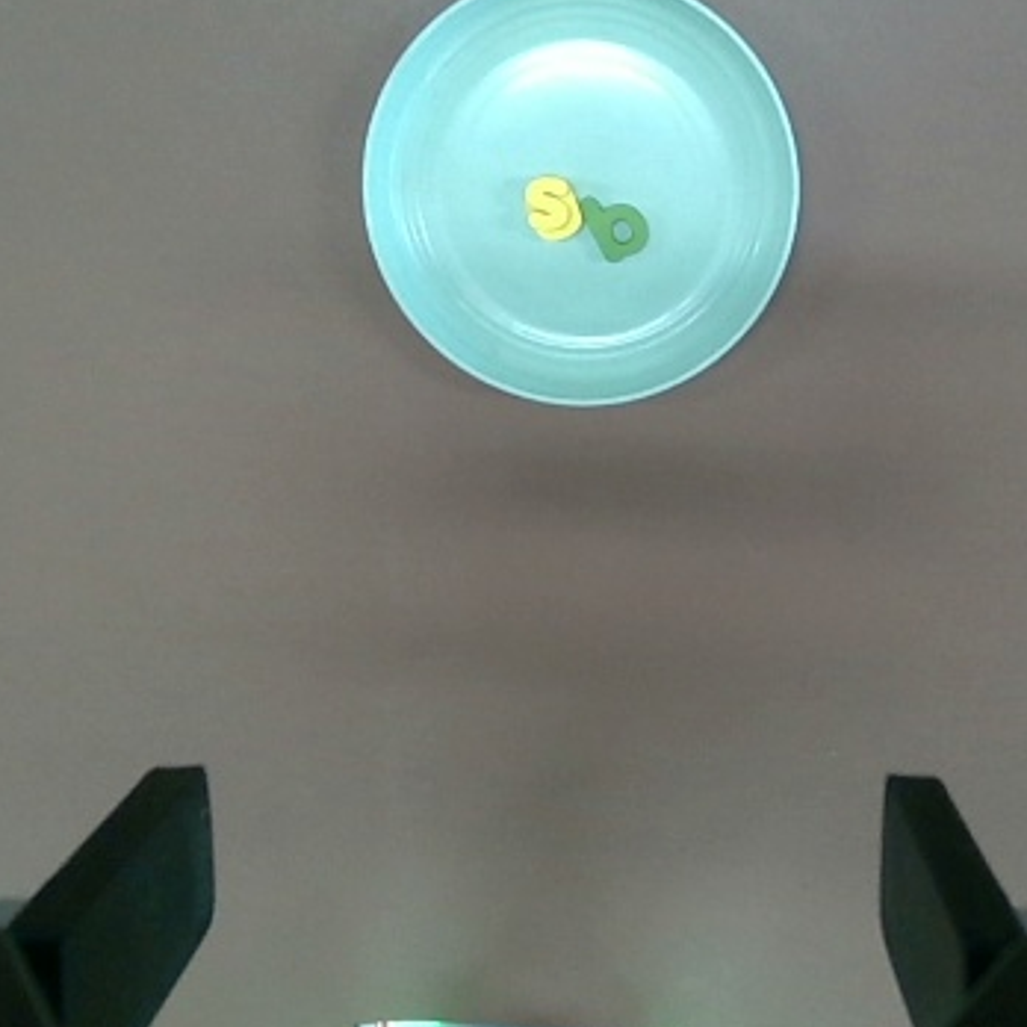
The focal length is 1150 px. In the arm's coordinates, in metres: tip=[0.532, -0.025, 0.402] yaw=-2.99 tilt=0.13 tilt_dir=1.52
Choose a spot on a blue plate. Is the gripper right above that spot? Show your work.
Blue plate: pixel (582, 190)
Where the gripper would land: (623, 309)
Error right in the image ≈ -0.019 m
Error up in the image ≈ 0.056 m
Image right, in the arm's axes = (cos(yaw), sin(yaw)) = (cos(-2.99), sin(-2.99)) = (-0.989, -0.151)
Image up, in the arm's axes = (-sin(yaw), cos(yaw)) = (0.151, -0.989)
Move = error right × image right + error up × image up = -0.019 × (-0.989, -0.151) + 0.056 × (0.151, -0.989) = (0.027, -0.053) m
Goal = tip + move = (0.532, -0.025) + (0.027, -0.053) = (0.559, -0.078) m
Distance to move = √(0.027² + (-0.053)²) = 0.059 m
Lined up (within 0.02 m)? 0.059 ≥ 0.02, so no
